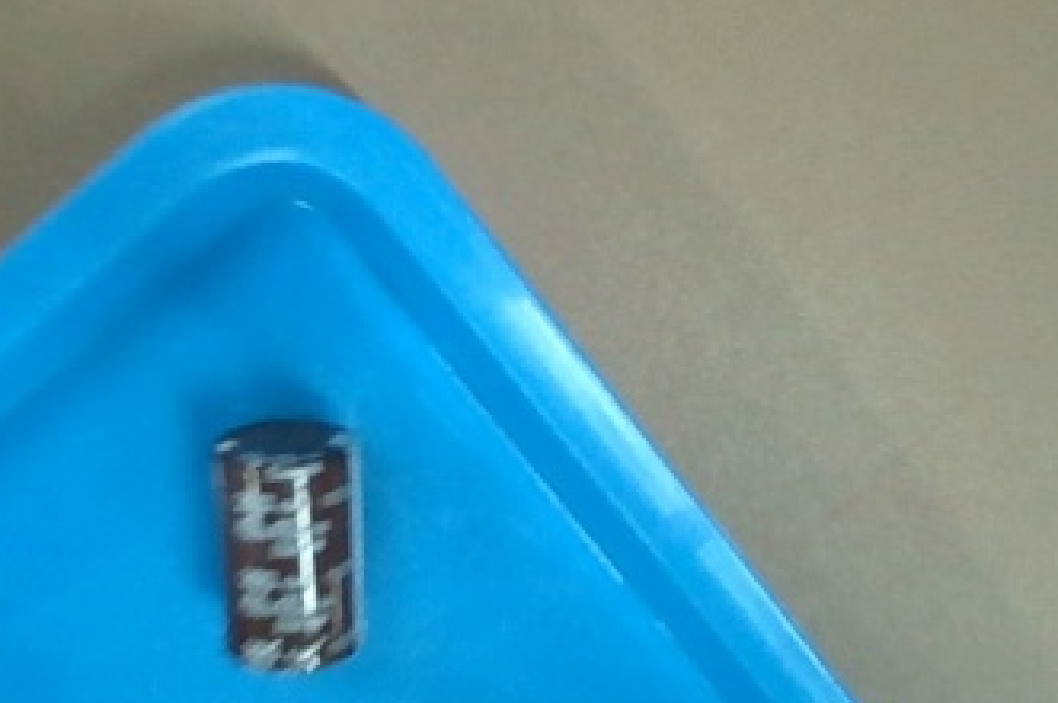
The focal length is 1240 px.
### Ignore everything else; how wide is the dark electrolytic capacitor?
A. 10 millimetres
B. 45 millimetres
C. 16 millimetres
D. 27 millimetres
D

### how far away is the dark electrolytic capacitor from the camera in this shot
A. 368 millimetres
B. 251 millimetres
B

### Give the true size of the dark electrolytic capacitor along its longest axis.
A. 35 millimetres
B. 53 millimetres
B

